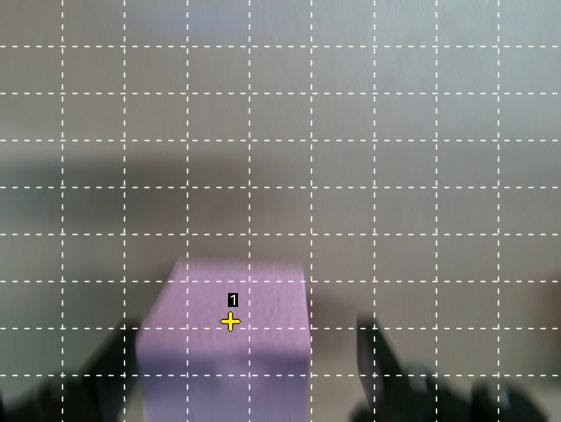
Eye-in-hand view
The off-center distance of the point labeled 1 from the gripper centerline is 0.006 m to the left.
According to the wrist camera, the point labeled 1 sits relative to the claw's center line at 0.015 m up.
